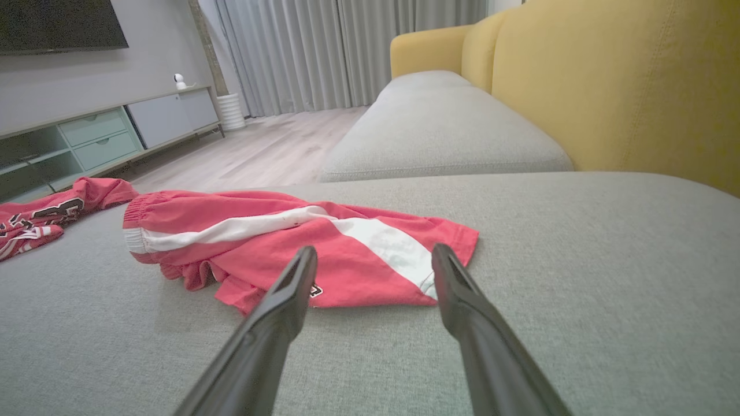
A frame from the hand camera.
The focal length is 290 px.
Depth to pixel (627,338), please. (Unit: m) 0.172 meters
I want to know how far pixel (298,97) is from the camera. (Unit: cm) 371.9 centimeters
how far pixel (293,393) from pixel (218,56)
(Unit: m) 4.090 meters
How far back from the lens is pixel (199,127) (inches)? 102.2 inches
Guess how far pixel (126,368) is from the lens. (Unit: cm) 20.0 centimeters
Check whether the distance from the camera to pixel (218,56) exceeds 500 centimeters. no
